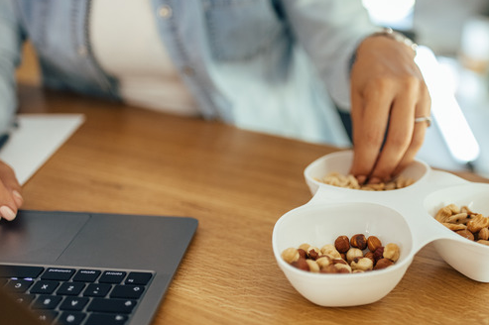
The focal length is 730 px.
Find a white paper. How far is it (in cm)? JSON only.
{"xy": [37, 141], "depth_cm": 82.8}
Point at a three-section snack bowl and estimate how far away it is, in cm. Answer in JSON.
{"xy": [401, 230], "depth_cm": 56.1}
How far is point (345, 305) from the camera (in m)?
0.541
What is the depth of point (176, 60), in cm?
90.2
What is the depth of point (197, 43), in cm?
88.0
